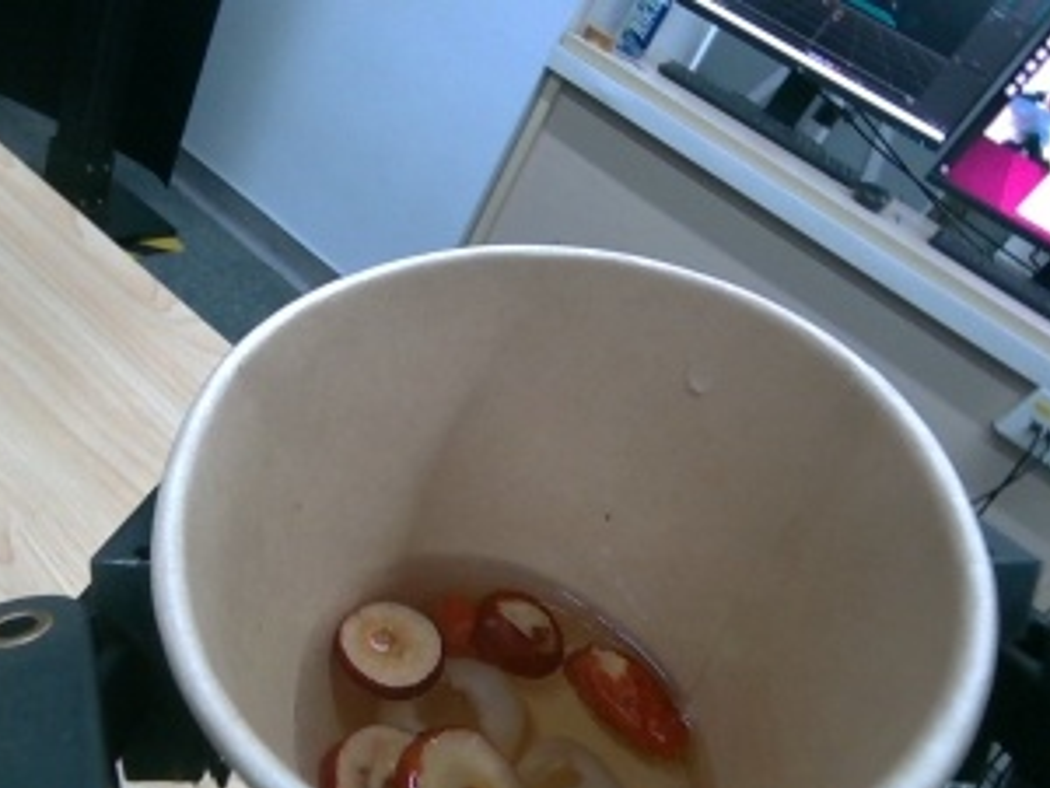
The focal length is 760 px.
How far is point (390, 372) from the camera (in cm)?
9.9
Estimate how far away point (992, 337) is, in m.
1.069
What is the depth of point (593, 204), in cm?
135.8
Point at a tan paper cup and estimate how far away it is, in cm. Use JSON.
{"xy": [551, 411], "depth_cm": 11.4}
